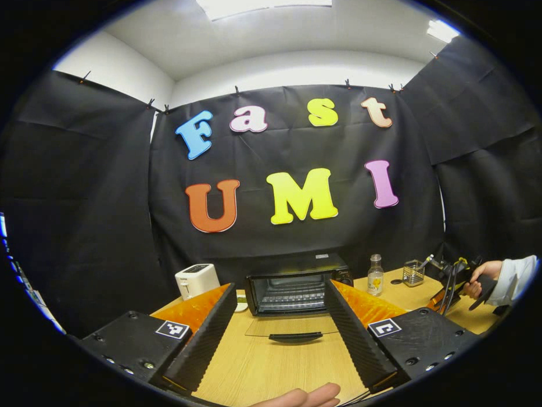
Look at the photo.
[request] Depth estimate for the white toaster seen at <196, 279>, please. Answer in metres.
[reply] Roughly 0.611 meters.
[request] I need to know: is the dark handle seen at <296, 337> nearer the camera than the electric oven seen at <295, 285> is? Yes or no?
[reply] Yes.
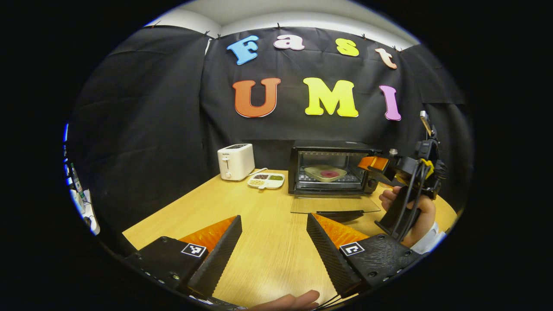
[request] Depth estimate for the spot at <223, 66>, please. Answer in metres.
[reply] Roughly 0.690 meters.
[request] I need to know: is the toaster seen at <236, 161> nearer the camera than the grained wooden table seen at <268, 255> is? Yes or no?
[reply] No.
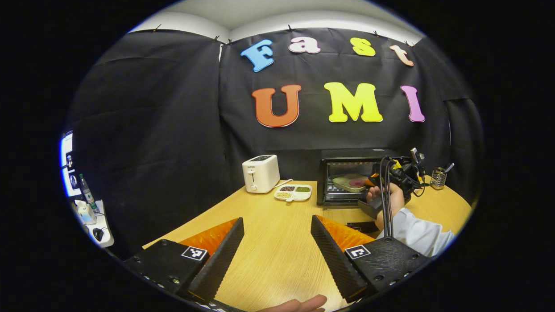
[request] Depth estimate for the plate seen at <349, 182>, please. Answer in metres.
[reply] Roughly 0.474 meters.
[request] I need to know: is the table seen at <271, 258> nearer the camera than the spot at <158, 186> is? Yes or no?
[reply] Yes.
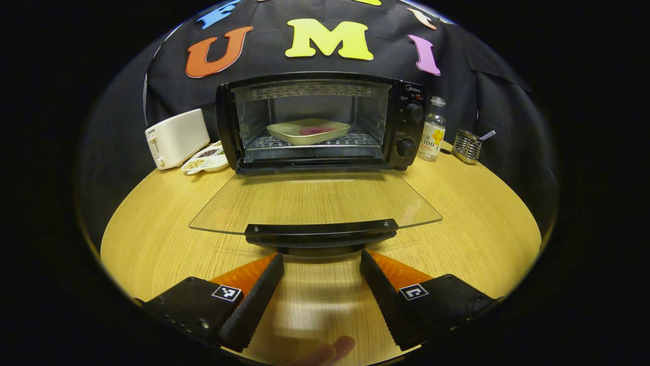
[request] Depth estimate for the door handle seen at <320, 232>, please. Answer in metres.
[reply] Roughly 0.122 meters.
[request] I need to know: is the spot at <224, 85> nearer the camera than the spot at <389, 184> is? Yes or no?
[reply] Yes.
